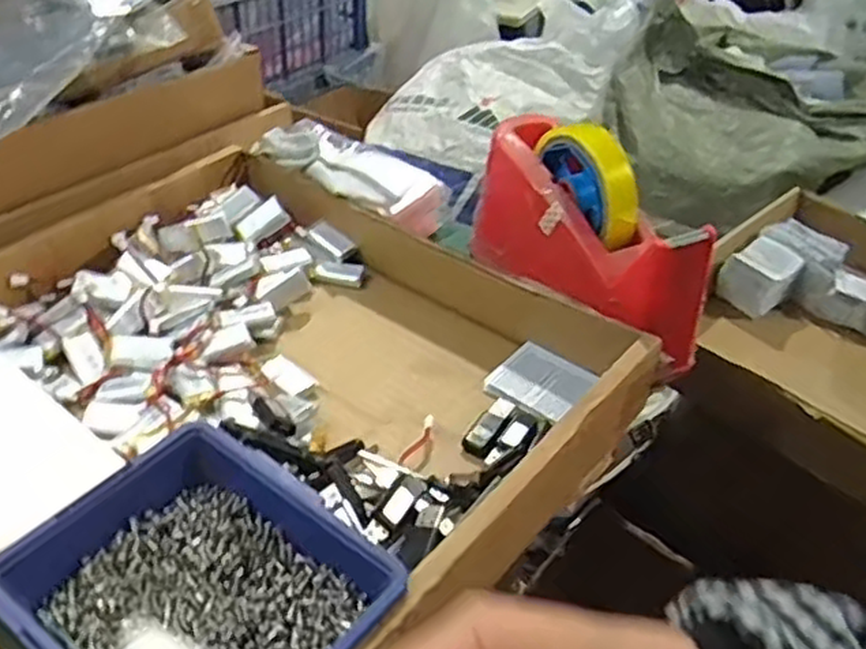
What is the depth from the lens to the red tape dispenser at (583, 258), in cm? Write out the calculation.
Opposite edges: (487, 157), (707, 292)
True size parallel to the image plane ~ 17.3 cm
Apparent size = sqrt((707 - 487)**2 + (292 - 157)**2) = 258 px
Focal length ~ 790 px
Distance from the camera = focal length * true size / apparent size = 790 * 17.3 / 258 = 53.0 cm
